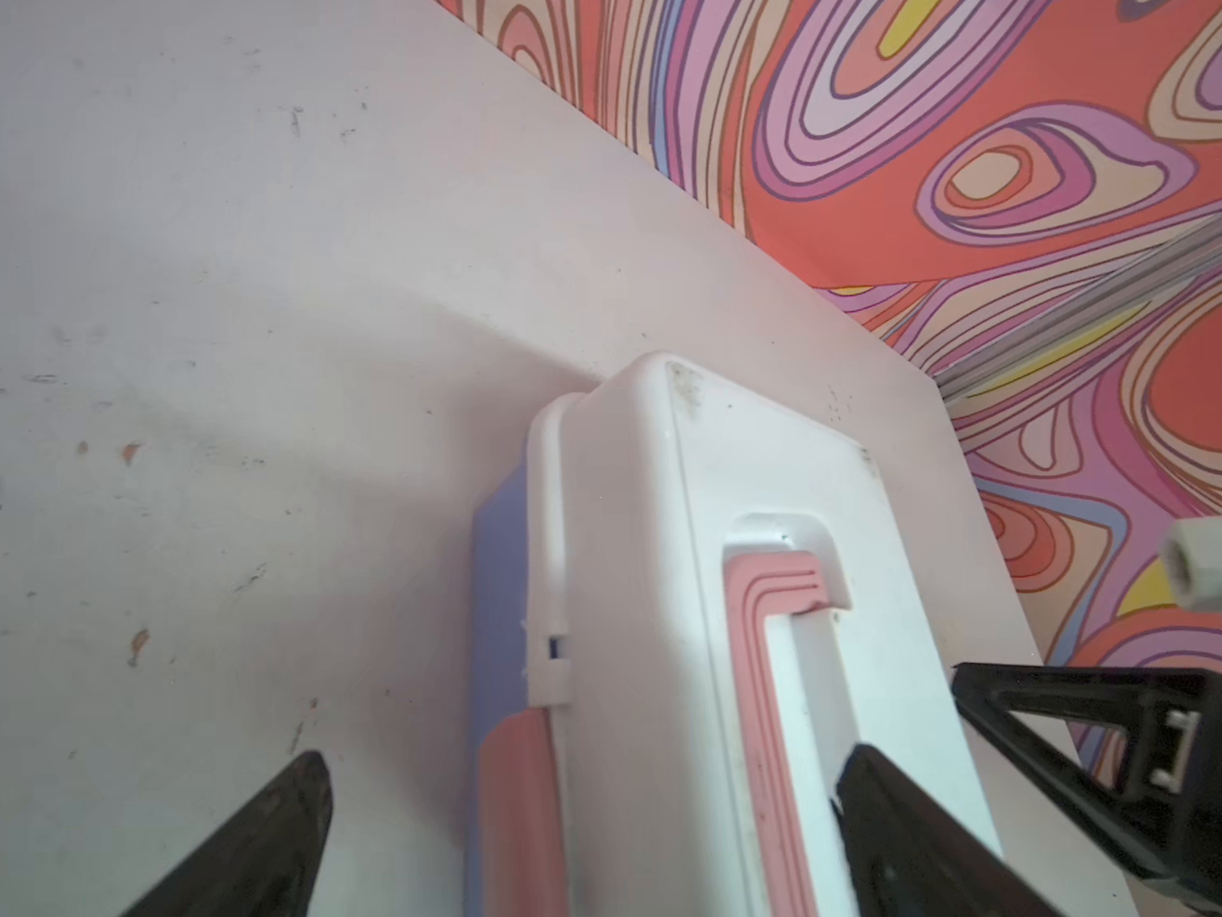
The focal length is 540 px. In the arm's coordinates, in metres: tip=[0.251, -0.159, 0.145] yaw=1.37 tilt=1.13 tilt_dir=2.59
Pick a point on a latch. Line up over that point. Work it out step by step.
Latch: at (523, 822)
Where the gripper would land: (351, 811)
Offset right in the image ≈ 0.023 m
Offset up in the image ≈ -0.004 m
Image right, in the arm's axes = (cos(yaw), sin(yaw)) = (cos(1.37), sin(1.37)) = (0.199, 0.980)
Image up, in the arm's axes = (-sin(yaw), cos(yaw)) = (-0.980, 0.199)
Move = offset right * image right + offset up * image up = 0.023 * (0.199, 0.980) + (-0.004) * (-0.980, 0.199) = (0.008, 0.022) m
Goal = tip + move = (0.251, -0.159) + (0.008, 0.022) = (0.259, -0.137) m
Length of the move = sqrt(0.008^2 + 0.022^2) = 0.023 m
Lined up already (within 0.02 m)? 0.023 >= 0.02, so no
